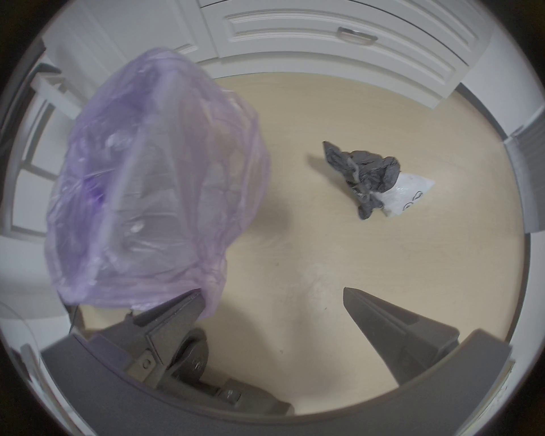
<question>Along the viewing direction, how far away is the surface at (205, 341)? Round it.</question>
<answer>23 cm</answer>
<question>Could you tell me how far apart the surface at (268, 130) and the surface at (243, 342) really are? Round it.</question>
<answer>47 cm</answer>
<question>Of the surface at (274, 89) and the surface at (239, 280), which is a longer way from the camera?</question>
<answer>the surface at (274, 89)</answer>
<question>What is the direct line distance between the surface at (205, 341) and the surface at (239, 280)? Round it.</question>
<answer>16 cm</answer>
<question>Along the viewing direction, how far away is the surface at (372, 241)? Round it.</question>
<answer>26 cm</answer>
